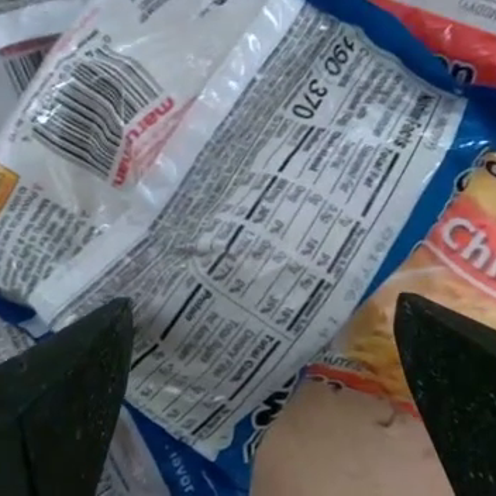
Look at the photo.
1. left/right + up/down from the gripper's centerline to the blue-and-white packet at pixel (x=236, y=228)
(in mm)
7mm to the left; 24mm up
